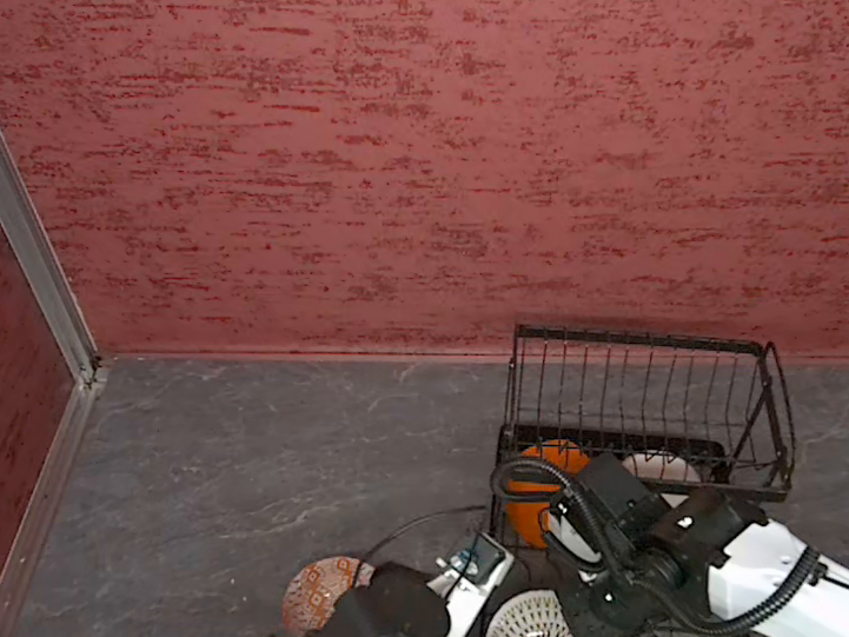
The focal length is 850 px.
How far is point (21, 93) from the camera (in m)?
0.962
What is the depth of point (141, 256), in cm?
114.0
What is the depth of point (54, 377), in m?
1.219
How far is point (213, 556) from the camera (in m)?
1.028
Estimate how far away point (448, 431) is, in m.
1.165
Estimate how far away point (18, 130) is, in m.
0.995
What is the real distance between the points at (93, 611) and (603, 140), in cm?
80.6
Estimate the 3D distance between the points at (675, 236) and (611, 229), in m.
0.085
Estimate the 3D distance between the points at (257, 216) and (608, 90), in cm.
45.5
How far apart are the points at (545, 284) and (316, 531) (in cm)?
45.3
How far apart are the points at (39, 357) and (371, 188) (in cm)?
51.6
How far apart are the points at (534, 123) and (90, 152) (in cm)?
52.9
